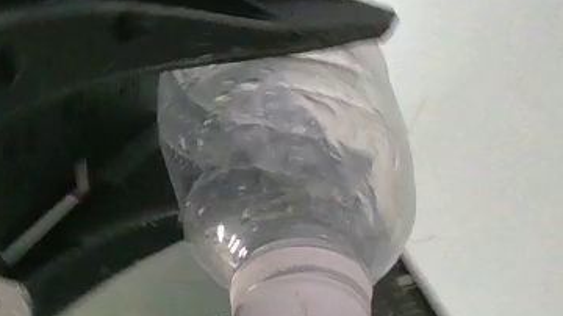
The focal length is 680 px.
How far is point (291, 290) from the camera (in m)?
0.136
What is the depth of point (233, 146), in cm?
17.4
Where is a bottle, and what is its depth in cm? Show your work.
Location: (282, 127)
Edge pixels: (197, 255), (413, 211)
Size in pixels = √((413 - 197)² + (255 - 211)²) = 220 px
Real size ≈ 5.9 cm
Depth = focal length × real size / size in pixels = 680 × 5.9 / 220 = 18.2 cm
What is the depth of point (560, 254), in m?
0.365
